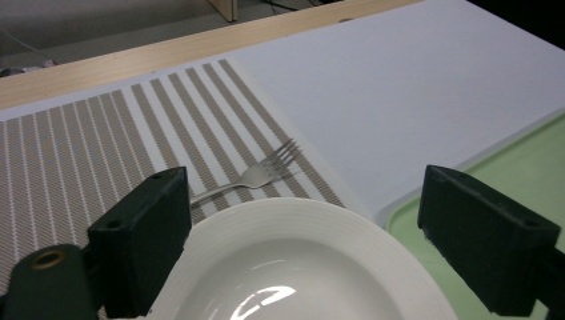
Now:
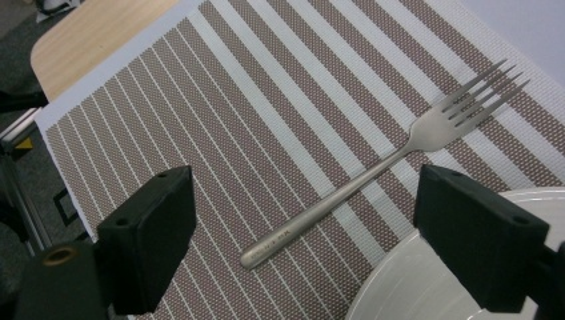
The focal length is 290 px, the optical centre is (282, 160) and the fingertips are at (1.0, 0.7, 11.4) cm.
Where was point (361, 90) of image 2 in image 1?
[219, 148]
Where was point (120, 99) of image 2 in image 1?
[43, 124]
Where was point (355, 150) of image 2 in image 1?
[204, 181]
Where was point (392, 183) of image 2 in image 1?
[223, 204]
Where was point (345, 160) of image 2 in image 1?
[196, 186]
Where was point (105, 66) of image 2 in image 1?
[43, 102]
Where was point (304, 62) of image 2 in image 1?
[188, 127]
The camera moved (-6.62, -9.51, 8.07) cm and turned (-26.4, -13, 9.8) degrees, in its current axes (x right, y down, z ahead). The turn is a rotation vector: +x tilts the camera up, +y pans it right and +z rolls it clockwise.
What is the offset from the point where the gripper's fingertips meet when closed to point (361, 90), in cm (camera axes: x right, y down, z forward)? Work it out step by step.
In image 1: (219, 148)
Lens distortion: small
Without the rotation = (219, 148) rotated by (26.4, 13, -9.8) degrees = (269, 10)
Disparity in x = 269 - 361 = -92 px
Pixels from centre = 269 - 282 = -13 px
Depth = (focal length * move right - pixels from centre * move ahead) / disparity = (290 * (-6.62) - (-13) * 8.07) / (-92) = (-1919.8 - (-104.91)) / (-92) = -1814.89 / (-92) = 19.7 cm
Right of the camera = (x - centre x) * depth / focal length = (361 - 282) * 19.7 / 290 = 5.4 cm
Down from the camera = (y - centre y) * depth / focal length = (90 - 160) * 19.7 / 290 = -4.8 cm
Offset = (right, down, depth) - fingertips = (5.4, -4.8, 19.7) - (1.0, 0.7, 11.4) = (4.4, -5.5, 8.3) cm
Between the fingers? no
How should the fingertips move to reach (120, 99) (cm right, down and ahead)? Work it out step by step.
In image 1: (43, 124)
Lens distortion: small
Without the rotation = (43, 124) rotated by (26.4, 13, -9.8) degrees = (101, 26)
Disparity in y = 26 - 99 = -73 px
Pixels from centre = 26 - 160 = -134 px
Depth = (focal length * move down - pixels from centre * move ahead) / disparity = (290 * (-9.51) - (-134) * 8.07) / (-73) = (-2757.9 - (-1081.38)) / (-73) = -1676.52 / (-73) = 23.0 cm
Right of the camera: about -13.0 cm
Down from the camera: about -4.9 cm
Offset = (right, down, depth) - fingertips = (-13.0, -4.9, 23.0) - (1.0, 0.7, 11.4) = (-14.0, -5.6, 11.6) cm
Between the fingers? no
